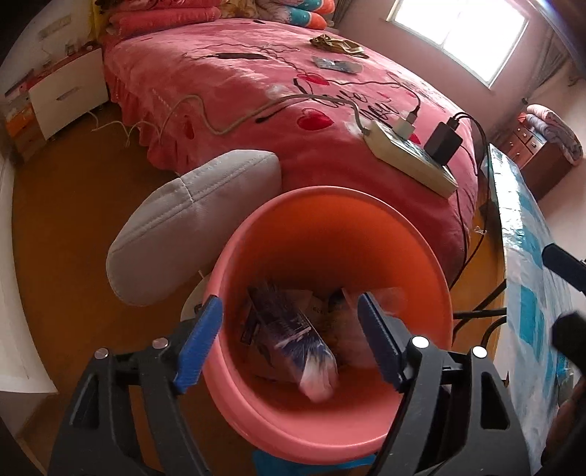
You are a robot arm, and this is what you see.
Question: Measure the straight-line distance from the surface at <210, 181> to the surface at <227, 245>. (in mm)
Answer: About 104 mm.

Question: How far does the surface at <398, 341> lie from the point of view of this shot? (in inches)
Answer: It's roughly 2.9 in from the lens.

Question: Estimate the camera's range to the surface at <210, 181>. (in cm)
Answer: Roughly 21.2 cm.

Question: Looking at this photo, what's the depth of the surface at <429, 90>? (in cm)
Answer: Close to 87.1 cm.

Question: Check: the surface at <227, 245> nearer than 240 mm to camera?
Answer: Yes.

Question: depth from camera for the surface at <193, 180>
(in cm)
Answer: 19.9 cm or so.

